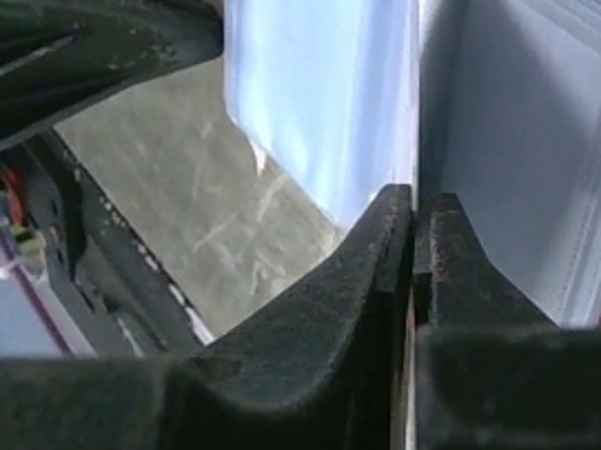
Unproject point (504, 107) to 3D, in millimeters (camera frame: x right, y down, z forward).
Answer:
(40, -23, 166)

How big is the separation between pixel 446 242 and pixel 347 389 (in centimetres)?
5.0

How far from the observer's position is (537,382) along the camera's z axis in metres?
0.033

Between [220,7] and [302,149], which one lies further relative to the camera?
[220,7]

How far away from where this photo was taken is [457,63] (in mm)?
173

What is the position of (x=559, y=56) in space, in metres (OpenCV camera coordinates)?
(0.046, -0.030, 0.148)

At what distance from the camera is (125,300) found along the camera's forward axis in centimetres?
44.8

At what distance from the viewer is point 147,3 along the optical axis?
0.802ft

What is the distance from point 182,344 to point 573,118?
282mm

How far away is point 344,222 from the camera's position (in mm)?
235

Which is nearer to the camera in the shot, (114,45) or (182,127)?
(114,45)

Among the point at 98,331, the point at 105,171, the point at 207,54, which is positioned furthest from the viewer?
the point at 98,331

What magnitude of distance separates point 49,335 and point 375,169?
1.326 feet

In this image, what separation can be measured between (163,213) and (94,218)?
0.087 meters

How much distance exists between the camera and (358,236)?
0.396 feet

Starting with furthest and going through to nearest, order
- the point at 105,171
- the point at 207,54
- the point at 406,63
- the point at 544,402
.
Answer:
1. the point at 105,171
2. the point at 207,54
3. the point at 406,63
4. the point at 544,402

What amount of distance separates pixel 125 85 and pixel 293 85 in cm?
5.8

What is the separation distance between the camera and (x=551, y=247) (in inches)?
6.69

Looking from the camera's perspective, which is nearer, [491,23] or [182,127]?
[491,23]

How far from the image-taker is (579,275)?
6.55 inches

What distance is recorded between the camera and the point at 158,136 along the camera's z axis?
1.138ft

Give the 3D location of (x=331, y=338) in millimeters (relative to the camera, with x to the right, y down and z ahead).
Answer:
(3, 11, 86)

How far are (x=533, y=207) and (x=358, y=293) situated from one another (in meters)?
0.083
